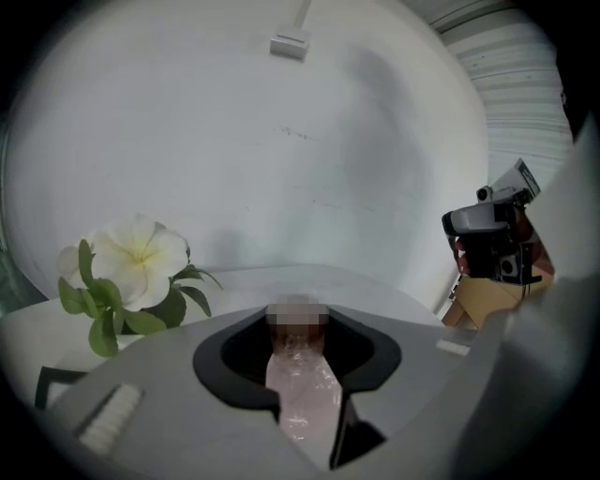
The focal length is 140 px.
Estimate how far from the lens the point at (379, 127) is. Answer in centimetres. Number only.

31.7

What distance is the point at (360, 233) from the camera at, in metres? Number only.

0.420

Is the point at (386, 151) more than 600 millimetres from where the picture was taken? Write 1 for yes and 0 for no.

0

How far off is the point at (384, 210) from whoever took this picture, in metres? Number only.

0.415

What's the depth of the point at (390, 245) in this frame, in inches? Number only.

18.7

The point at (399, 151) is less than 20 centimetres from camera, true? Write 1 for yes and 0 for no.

0

